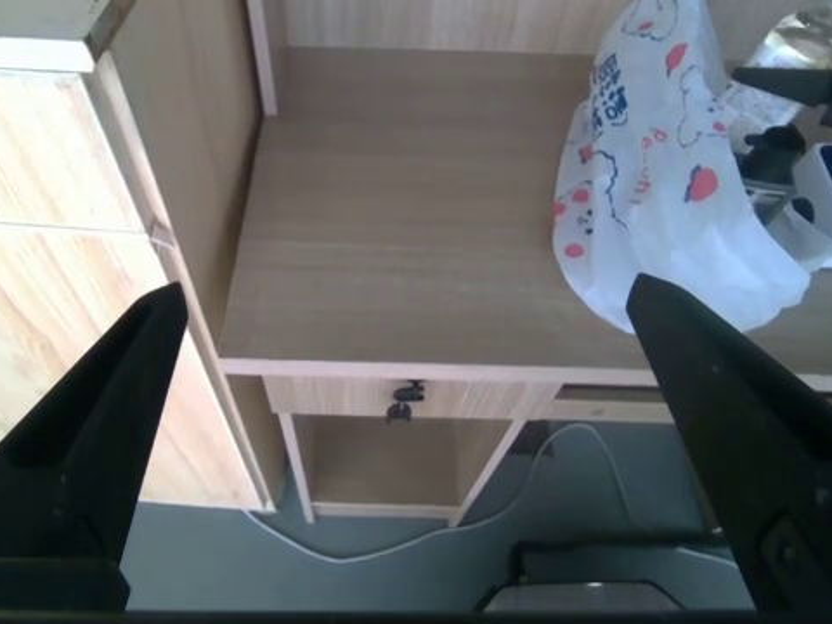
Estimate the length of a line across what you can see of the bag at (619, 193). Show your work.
True size ≈ 14.8 cm
Edges: (556, 218), (729, 151)
Size in pixels = √((729 - 556)² + (218 - 151)²) = 186 px
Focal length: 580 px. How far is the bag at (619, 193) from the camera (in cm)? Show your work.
Distance = focal length × true size / size in pixels = 580 × 14.8 / 186 = 46.2 cm
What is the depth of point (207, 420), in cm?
69.8
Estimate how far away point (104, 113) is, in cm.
34.0
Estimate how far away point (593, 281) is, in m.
0.48
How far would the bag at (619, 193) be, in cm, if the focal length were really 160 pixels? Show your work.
Distance = focal length × true size / size in pixels = 160 × 14.8 / 186 = 12.7 cm
